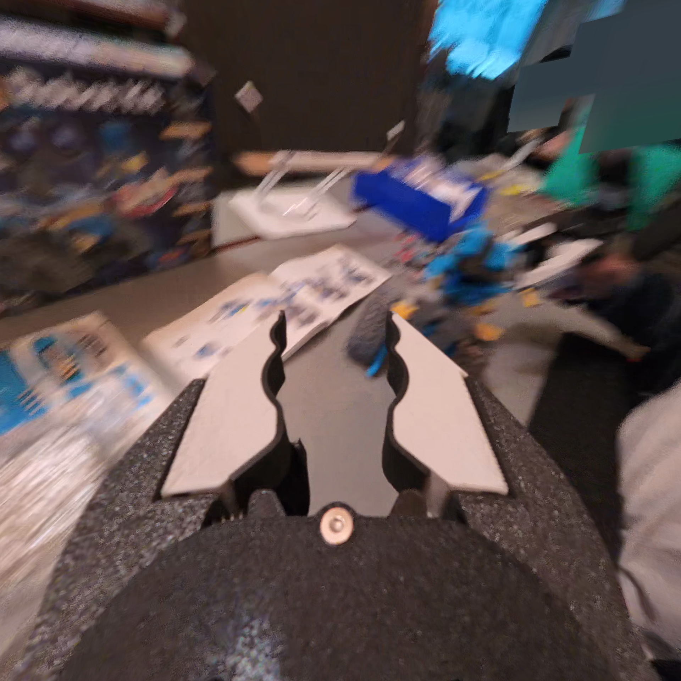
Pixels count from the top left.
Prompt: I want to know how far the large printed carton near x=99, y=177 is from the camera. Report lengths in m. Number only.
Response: 0.278

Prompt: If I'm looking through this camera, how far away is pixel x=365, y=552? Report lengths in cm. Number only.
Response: 4.8

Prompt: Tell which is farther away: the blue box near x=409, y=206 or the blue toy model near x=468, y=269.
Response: blue box

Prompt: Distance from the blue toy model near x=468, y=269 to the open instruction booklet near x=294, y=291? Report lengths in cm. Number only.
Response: 30.3

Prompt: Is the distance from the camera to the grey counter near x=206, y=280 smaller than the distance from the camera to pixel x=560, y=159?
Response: yes

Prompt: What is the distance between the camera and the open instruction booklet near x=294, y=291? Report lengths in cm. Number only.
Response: 42.3

